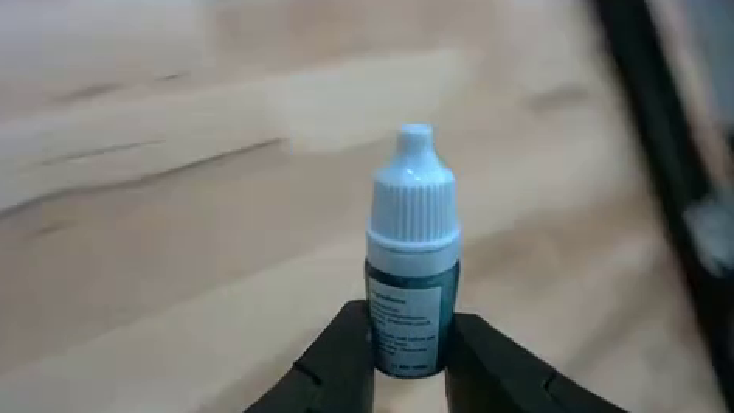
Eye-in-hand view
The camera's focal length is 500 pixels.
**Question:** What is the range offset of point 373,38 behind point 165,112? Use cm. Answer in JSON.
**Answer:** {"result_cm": 7.6}

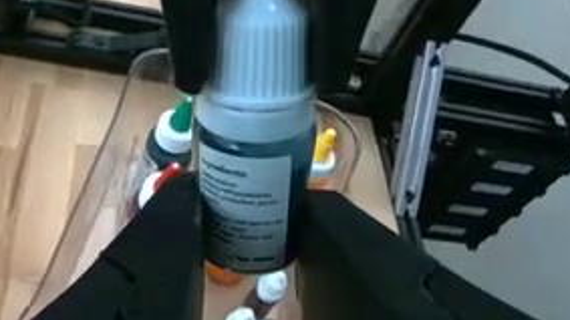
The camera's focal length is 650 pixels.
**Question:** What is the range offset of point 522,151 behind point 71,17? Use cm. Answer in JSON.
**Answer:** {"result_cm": 13.2}

